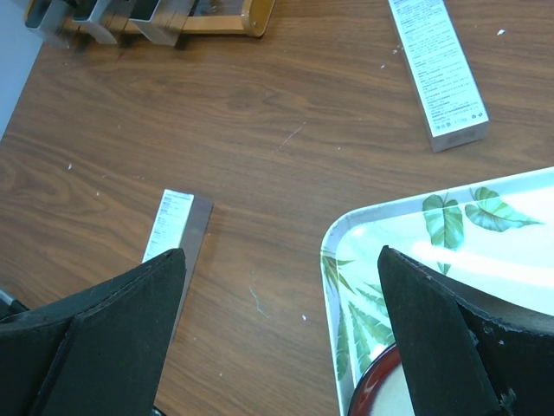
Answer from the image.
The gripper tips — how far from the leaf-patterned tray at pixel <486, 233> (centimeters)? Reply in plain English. The leaf-patterned tray at pixel <486, 233> lies roughly 22 centimeters from the fingertips.
